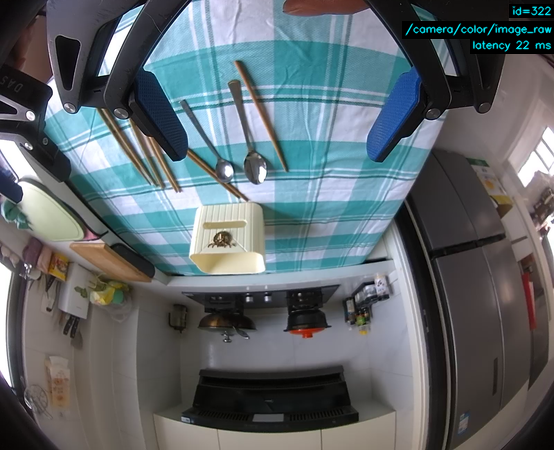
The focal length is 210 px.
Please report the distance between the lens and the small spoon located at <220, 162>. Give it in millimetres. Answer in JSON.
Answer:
{"value_mm": 378}
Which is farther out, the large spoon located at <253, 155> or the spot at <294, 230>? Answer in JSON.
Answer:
{"value": "spot at <294, 230>"}
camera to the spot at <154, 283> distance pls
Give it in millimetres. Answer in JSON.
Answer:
{"value_mm": 827}
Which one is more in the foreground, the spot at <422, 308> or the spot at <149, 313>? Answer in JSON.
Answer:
{"value": "spot at <422, 308>"}
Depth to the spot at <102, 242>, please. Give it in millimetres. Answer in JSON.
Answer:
{"value_mm": 487}
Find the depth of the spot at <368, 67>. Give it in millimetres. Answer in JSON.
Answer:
{"value_mm": 232}
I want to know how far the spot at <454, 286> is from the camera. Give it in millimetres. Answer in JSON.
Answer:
{"value_mm": 697}
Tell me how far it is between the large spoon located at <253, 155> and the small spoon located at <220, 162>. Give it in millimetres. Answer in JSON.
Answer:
{"value_mm": 64}
